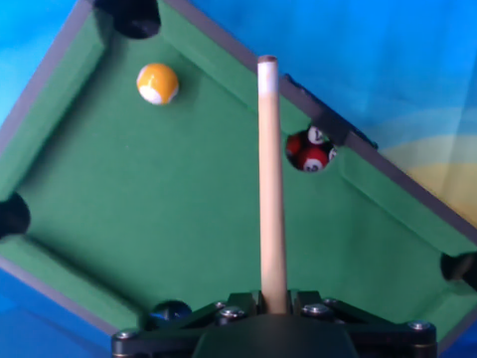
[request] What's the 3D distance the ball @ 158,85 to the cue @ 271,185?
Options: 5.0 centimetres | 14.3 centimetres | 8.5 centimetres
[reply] 14.3 centimetres
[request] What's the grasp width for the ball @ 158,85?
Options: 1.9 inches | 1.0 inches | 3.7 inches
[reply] 1.0 inches
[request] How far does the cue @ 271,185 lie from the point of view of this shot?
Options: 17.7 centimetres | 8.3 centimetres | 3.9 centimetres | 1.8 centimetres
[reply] 17.7 centimetres
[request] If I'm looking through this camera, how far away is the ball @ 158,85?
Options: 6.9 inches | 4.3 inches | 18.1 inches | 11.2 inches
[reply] 11.2 inches
